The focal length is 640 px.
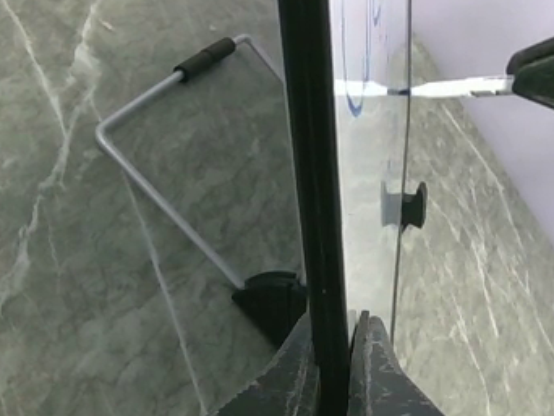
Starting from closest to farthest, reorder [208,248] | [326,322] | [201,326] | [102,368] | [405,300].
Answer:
[326,322] → [102,368] → [201,326] → [208,248] → [405,300]

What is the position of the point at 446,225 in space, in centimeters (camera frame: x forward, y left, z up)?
(49.2, -13.4, -1.4)

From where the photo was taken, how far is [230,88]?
40.0 cm

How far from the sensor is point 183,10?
1.330 ft

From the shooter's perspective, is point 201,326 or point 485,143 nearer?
point 201,326

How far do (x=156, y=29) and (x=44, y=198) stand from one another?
0.138 m

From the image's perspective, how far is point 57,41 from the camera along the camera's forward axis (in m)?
0.334

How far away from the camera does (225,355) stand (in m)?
0.309

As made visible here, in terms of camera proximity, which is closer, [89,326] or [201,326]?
[89,326]

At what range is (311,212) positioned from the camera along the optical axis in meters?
0.092

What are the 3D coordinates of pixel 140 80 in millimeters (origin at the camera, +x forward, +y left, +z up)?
(357, 71, 67)

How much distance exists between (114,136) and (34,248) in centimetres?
7.6

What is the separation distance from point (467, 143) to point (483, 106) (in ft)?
0.204

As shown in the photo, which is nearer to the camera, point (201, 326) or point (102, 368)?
point (102, 368)

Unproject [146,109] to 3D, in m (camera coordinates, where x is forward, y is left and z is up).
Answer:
(0.349, 0.067, 0.051)

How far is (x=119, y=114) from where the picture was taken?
13.21 inches

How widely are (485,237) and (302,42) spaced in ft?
1.577

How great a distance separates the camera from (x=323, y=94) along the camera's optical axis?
3.32 inches

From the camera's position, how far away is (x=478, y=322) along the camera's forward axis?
0.460 meters

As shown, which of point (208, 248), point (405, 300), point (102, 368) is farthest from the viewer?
point (405, 300)

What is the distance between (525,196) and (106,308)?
19.49 inches

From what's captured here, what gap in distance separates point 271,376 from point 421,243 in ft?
1.216

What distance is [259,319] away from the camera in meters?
0.326
